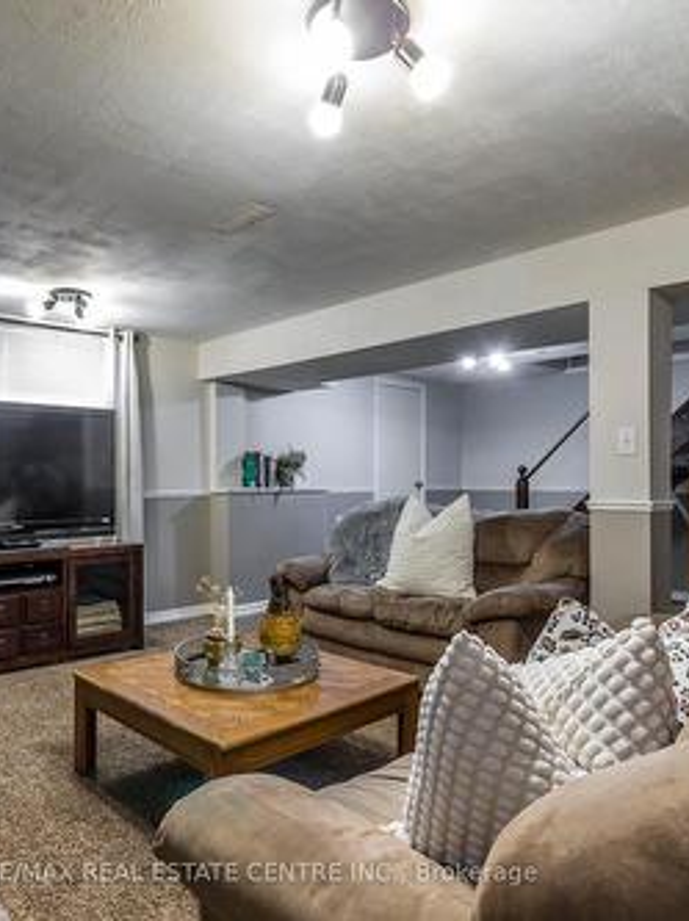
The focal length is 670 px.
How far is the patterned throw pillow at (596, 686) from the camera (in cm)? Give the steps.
Edges: (526, 695), (664, 644)
Actual size: about 21.5 cm
Size in the image = sqrt((664 - 526)^2 + (695 - 644)^2) = 147 px
Depth = focal length * actual size / size in the image = 670 * 21.5 / 147 = 98.0 cm
